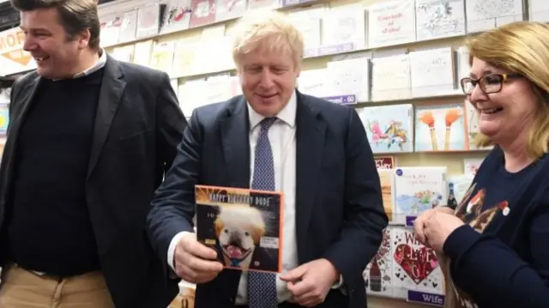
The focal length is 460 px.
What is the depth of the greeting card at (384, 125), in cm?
221.9
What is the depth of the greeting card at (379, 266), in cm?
225.6
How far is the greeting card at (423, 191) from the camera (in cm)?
215.0
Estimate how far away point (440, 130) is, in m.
2.100
